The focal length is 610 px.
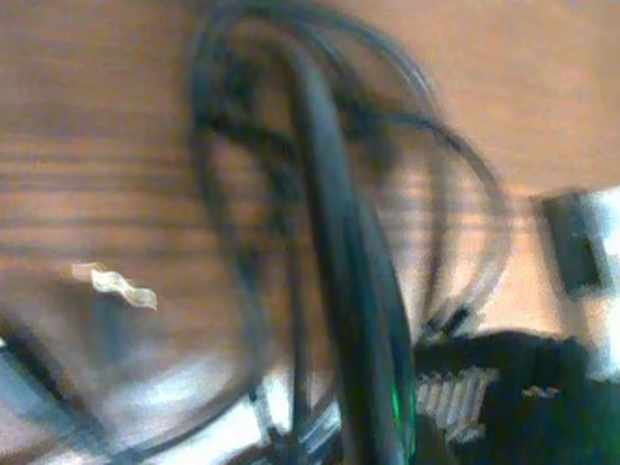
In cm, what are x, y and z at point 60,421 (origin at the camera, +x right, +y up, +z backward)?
(-7.7, -5.9, -20.3)

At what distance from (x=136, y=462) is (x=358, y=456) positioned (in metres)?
0.170

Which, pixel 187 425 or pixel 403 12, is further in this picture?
pixel 403 12

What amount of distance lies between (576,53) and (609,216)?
22.7 centimetres

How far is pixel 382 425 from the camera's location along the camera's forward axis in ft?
0.238

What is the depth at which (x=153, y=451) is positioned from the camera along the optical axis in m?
0.224

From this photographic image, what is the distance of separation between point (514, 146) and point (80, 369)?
26.4cm

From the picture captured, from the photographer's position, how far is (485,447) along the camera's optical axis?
195mm

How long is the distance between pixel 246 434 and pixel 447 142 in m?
0.174

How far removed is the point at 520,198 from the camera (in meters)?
0.362

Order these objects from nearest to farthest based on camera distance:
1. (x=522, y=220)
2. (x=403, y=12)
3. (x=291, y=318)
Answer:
(x=291, y=318) < (x=403, y=12) < (x=522, y=220)

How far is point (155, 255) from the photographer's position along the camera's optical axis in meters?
0.217

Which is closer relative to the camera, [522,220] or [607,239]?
[607,239]

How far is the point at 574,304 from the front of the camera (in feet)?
0.706

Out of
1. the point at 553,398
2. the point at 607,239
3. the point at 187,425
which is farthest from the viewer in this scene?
the point at 187,425

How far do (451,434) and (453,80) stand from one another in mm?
185

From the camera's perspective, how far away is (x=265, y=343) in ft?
0.818

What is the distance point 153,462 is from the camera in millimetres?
224

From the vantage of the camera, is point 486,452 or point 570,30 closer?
point 486,452

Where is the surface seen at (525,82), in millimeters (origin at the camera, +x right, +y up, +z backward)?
(133, 92, -355)

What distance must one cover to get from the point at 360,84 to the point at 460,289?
131 millimetres

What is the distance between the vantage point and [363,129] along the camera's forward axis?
273 millimetres

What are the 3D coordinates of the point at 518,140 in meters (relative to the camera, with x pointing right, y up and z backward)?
(0.127, 0.056, -0.355)
